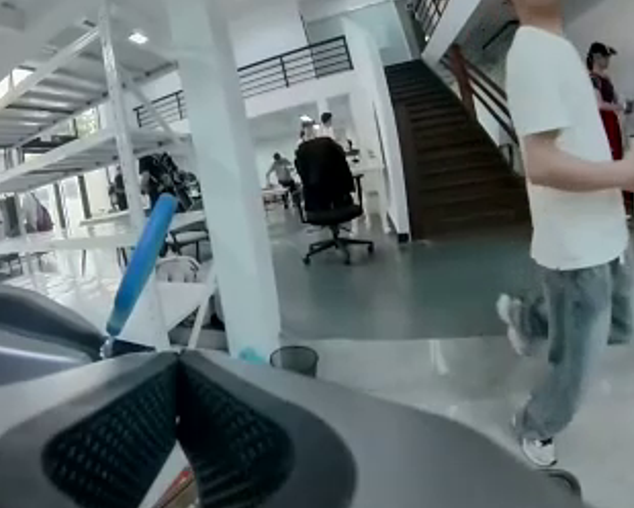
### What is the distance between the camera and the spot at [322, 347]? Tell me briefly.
Depth: 1.67 m.

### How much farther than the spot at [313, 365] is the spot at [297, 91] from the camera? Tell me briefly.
By about 4.83 m.

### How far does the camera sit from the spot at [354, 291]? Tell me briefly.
It's about 2.25 m away.

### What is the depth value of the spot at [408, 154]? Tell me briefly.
Somewhere near 3.03 m.

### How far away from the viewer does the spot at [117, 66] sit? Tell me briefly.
It's about 0.84 m away.

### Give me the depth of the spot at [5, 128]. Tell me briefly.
1.23 m, roughly.

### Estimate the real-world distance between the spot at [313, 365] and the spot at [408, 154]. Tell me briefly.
Straight line: 2.27 m.

